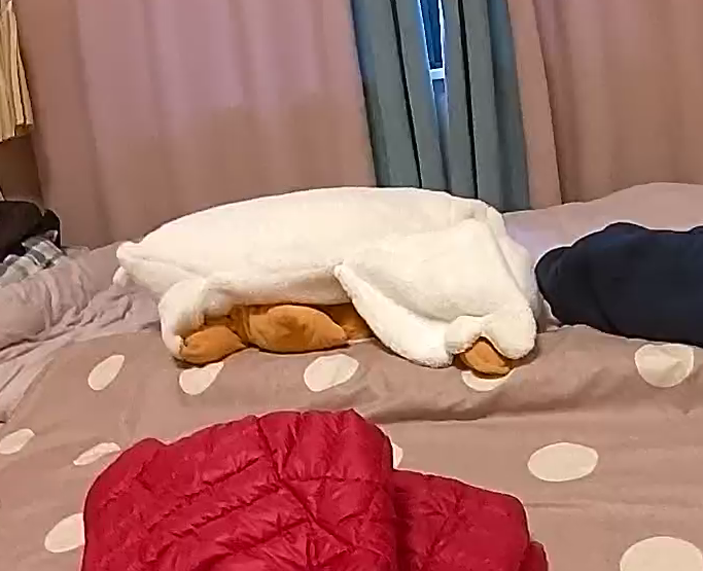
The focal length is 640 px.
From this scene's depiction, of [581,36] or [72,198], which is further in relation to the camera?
[72,198]

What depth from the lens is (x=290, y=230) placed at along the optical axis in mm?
834

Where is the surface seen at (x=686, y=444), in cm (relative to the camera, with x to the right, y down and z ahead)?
(31.8, 14.4, 52.8)

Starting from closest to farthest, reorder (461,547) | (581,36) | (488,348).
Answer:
(461,547) → (488,348) → (581,36)

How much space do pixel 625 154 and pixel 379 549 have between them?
123.3 centimetres

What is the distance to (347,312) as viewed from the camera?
809 millimetres

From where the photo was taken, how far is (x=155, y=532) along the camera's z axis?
0.35 meters

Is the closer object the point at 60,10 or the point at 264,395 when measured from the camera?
the point at 264,395

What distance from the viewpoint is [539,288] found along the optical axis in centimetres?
72.9

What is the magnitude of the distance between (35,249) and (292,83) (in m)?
0.75

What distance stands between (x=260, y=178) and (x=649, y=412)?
1.20m

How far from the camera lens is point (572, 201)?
4.473 feet

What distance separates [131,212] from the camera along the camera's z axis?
1.69m

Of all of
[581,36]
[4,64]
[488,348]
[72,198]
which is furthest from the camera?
[72,198]

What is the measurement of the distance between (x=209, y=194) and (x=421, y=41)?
2.168 ft

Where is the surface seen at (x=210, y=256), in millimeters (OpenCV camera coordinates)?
(-191, -43, 846)

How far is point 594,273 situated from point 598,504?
295 mm

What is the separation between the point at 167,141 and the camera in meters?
1.61

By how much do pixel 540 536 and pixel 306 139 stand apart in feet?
4.02

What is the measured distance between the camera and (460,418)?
654 mm

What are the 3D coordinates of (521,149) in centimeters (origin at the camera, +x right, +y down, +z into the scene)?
(36.7, -31.3, 136.0)

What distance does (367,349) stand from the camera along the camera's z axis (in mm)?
765

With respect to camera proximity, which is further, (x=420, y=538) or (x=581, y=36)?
(x=581, y=36)
